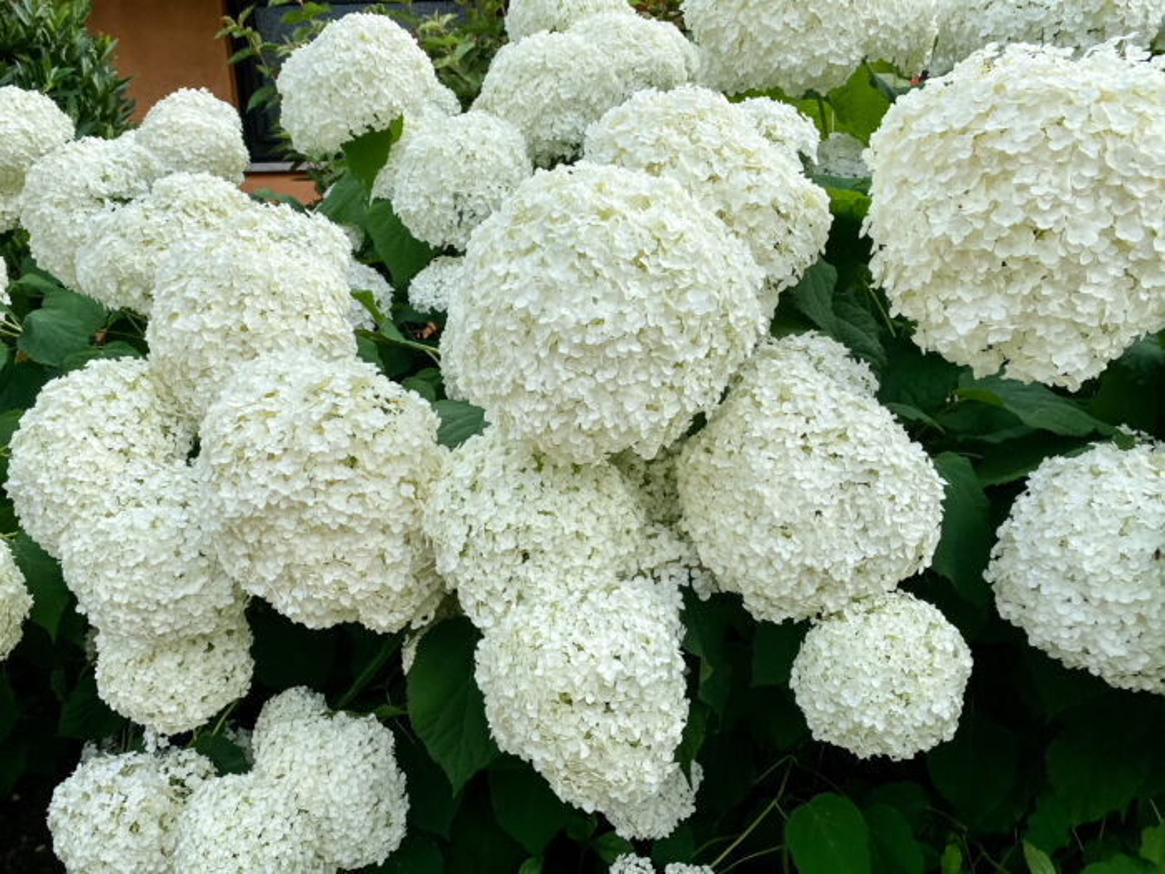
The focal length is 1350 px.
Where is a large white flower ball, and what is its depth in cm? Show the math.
Pixel: (601, 313)
Edges: (445, 367), (754, 263)
Span in the image = √((754 − 445)² + (367 − 263)²) = 326 px
Physical span ≈ 21.2 cm
Distance from the camera = focal length × physical span ÷ span in the image = 1350 × 21.2 ÷ 326 = 87.8 cm
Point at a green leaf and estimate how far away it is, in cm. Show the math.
Pixel: (450, 701)
Edges: (438, 625), (460, 788)
Span in the image = √((460 − 438)² + (788 − 625)²) = 164 px
Physical span ≈ 12.4 cm
Distance from the camera = focal length × physical span ÷ span in the image = 1350 × 12.4 ÷ 164 = 102.1 cm
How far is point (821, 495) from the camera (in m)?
0.911
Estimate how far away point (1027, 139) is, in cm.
81.8
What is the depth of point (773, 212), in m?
0.965
